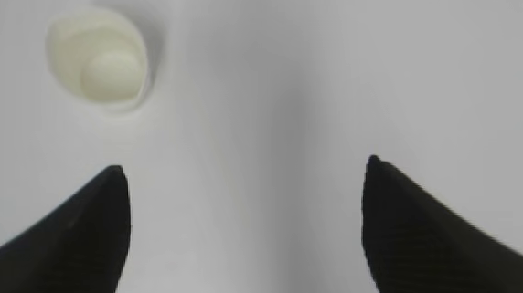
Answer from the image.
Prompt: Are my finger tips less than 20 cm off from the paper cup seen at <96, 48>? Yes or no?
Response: No.

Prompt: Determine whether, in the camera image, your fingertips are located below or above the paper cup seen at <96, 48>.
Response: Below.

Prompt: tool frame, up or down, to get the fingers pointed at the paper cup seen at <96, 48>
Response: Down.

